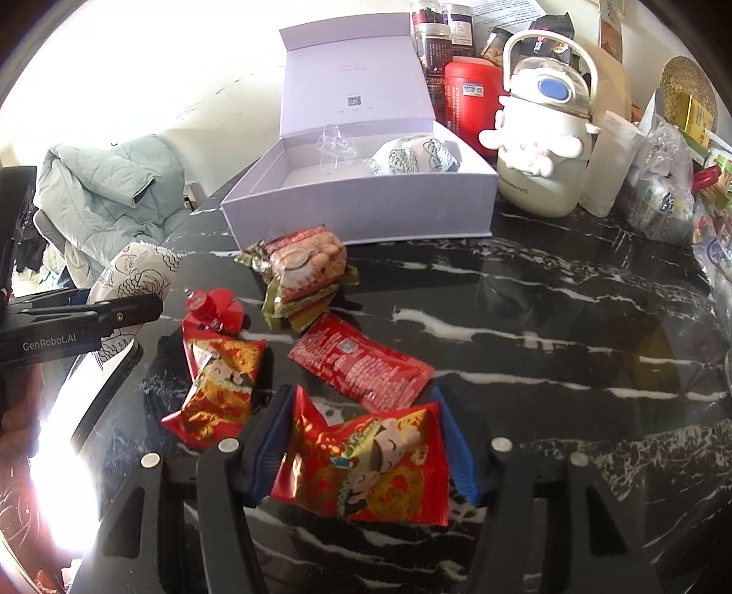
<question>Tell me the distance from the camera to the surface at x=225, y=262.</question>
<answer>24.1 cm</answer>
<question>whether the surface at x=385, y=476 is farther from the viewer than the surface at x=438, y=112
Reply YES or NO.</question>
<answer>NO</answer>
<question>dist the surface at x=438, y=112 to the surface at x=476, y=455?</question>
<answer>47.8 cm</answer>
